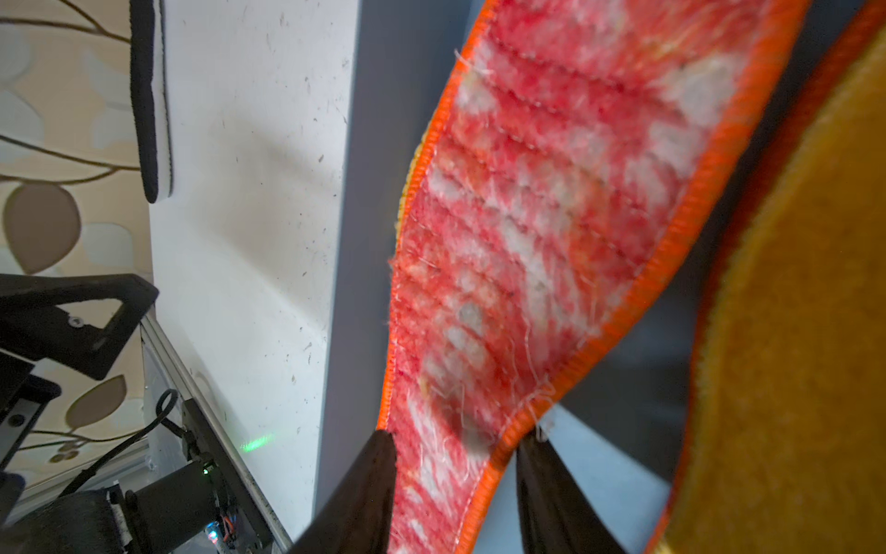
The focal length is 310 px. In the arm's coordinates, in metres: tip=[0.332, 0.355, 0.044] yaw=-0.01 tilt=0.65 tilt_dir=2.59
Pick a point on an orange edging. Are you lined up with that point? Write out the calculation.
Orange edging: at (727, 131)
Spot straight below the gripper: (466, 432)
Gap right in the picture ≈ 0.057 m
Gap up in the picture ≈ 0.080 m
Picture right, in the arm's axes = (cos(yaw), sin(yaw)) = (cos(-0.01), sin(-0.01)) = (1.000, -0.010)
Picture up, in the arm's axes = (-sin(yaw), cos(yaw)) = (0.010, 1.000)
Move = gap right * picture right + gap up * picture up = 0.057 * (1.000, -0.010) + 0.080 * (0.010, 1.000) = (0.058, 0.079) m
Goal = tip + move = (0.332, 0.355) + (0.058, 0.079) = (0.390, 0.434) m
Distance to move = sqrt(0.058^2 + 0.079^2) = 0.098 m
Lined up (within 0.02 m)? 0.098 >= 0.02, so no
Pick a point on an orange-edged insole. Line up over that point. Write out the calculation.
Orange-edged insole: at (601, 106)
Spot straight below the gripper: (466, 432)
Gap right in the picture ≈ 0.035 m
Gap up in the picture ≈ 0.088 m
Picture right, in the arm's axes = (cos(yaw), sin(yaw)) = (cos(-0.01), sin(-0.01)) = (1.000, -0.010)
Picture up, in the arm's axes = (-sin(yaw), cos(yaw)) = (0.010, 1.000)
Move = gap right * picture right + gap up * picture up = 0.035 * (1.000, -0.010) + 0.088 * (0.010, 1.000) = (0.036, 0.088) m
Goal = tip + move = (0.332, 0.355) + (0.036, 0.088) = (0.368, 0.443) m
Distance to move = sqrt(0.036^2 + 0.088^2) = 0.095 m
Already lined up (within 0.02 m)? 0.095 >= 0.02, so no
